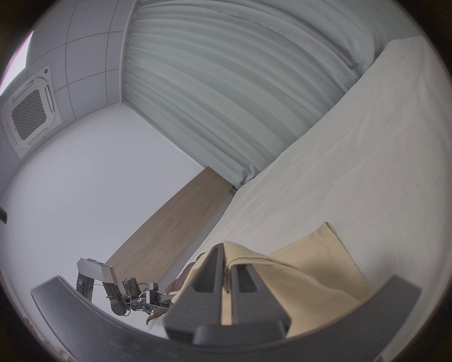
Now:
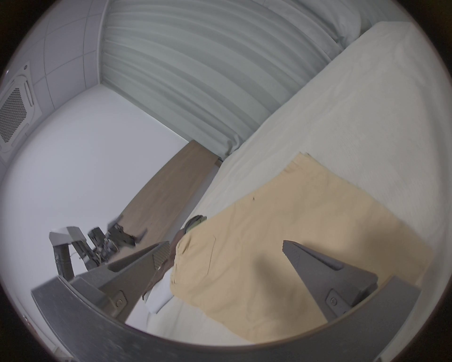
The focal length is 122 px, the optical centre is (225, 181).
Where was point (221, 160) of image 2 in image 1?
[235, 188]
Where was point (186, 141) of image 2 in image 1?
[202, 167]
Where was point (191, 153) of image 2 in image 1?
[205, 180]
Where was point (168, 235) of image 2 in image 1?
[177, 262]
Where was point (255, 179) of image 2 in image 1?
[271, 230]
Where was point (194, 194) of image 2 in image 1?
[206, 223]
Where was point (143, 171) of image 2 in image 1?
[157, 195]
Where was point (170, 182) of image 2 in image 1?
[183, 208]
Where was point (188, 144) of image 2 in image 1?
[204, 171]
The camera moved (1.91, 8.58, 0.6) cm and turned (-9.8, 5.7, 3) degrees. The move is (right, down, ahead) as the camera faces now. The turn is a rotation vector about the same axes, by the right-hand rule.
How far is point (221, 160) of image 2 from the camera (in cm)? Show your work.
Match in image 1: (235, 188)
Lens distortion: small
Corrected for the turn = (235, 188) rotated by (9.8, -5.7, -3) degrees = (223, 167)
Parallax in y = 167 - 160 = 7 px, too small to triangulate
Estimated depth: about 143.6 cm
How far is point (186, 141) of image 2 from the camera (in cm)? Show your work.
Match in image 1: (202, 167)
Lens distortion: small
Corrected for the turn = (202, 167) rotated by (9.8, -5.7, -3) degrees = (187, 146)
Parallax in y = 146 - 141 = 5 px, too small to triangulate
Estimated depth: about 139.8 cm
